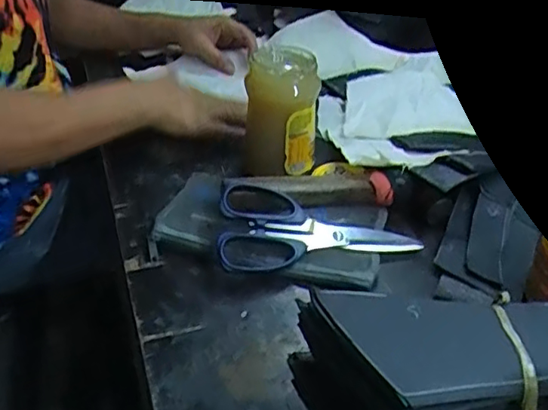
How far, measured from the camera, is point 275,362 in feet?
1.40

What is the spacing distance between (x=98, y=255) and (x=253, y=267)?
33.9 centimetres

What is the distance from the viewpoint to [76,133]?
1.817 feet

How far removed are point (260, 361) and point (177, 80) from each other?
387 mm

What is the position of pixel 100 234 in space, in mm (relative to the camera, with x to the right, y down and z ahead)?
(-216, 37, 717)

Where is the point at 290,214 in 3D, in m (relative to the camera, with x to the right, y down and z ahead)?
(0.014, 0.008, 0.504)

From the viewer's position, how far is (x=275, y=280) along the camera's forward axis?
48.2cm

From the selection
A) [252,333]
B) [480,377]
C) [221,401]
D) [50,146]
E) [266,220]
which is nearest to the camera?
[480,377]

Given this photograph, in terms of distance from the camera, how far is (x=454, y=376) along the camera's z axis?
0.998ft

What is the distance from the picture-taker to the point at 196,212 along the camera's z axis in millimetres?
532

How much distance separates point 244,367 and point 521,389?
19.3cm

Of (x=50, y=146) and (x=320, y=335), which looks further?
(x=50, y=146)

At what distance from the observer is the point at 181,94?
0.65 meters

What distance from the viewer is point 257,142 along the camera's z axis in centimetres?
57.5

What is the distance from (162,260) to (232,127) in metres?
0.22

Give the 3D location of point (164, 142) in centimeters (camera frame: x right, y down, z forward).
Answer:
(-11.8, -6.8, 62.2)

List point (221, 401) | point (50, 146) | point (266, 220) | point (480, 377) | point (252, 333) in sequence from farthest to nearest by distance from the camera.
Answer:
1. point (50, 146)
2. point (266, 220)
3. point (252, 333)
4. point (221, 401)
5. point (480, 377)

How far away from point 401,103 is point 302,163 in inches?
7.55

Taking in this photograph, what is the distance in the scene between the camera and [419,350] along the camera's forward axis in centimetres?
31.0

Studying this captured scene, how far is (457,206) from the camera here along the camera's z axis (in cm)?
55.8

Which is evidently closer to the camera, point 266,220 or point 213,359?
point 213,359

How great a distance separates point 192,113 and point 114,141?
3.55 inches
